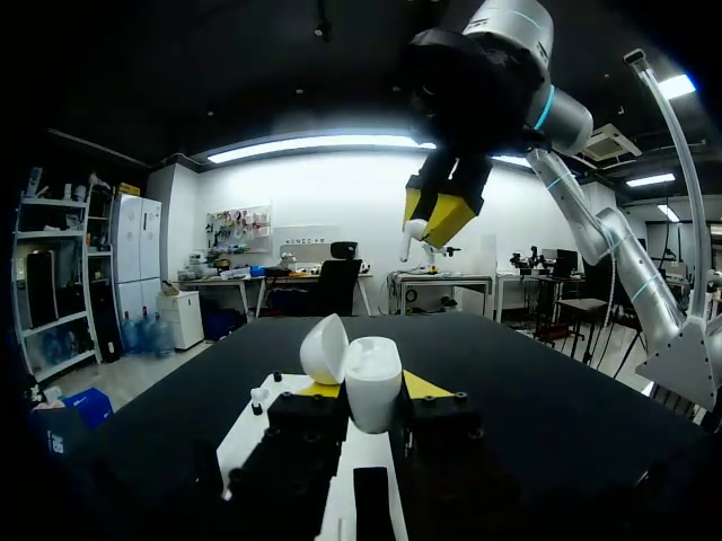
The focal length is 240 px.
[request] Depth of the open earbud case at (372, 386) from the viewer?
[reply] 8.5 centimeters
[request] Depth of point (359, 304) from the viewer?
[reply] 306.1 centimeters
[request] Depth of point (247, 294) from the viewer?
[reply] 285.5 centimeters
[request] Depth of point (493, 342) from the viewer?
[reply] 45.0 centimeters
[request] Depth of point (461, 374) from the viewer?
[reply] 32.6 centimeters
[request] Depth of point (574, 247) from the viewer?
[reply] 326.3 centimeters
